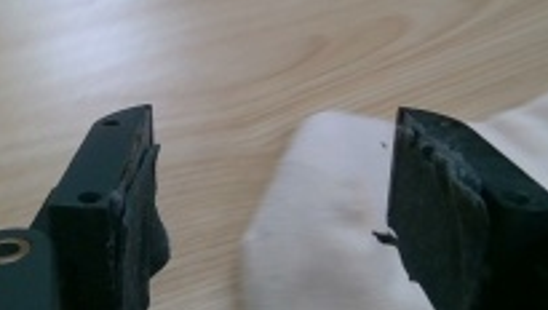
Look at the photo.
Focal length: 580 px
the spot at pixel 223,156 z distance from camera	7 in
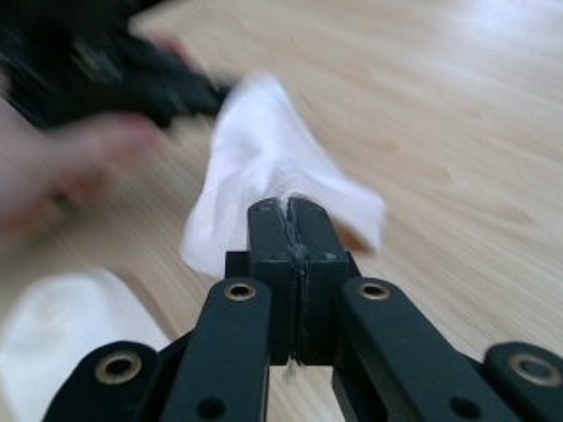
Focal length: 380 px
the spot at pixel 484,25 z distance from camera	14 in
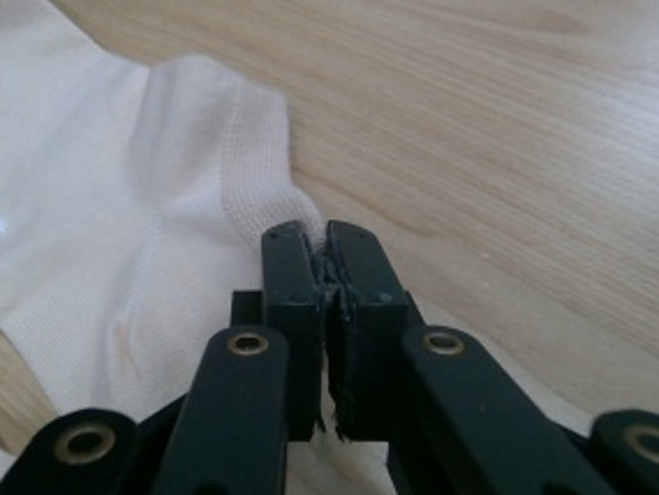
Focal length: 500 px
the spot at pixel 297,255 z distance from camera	4 in
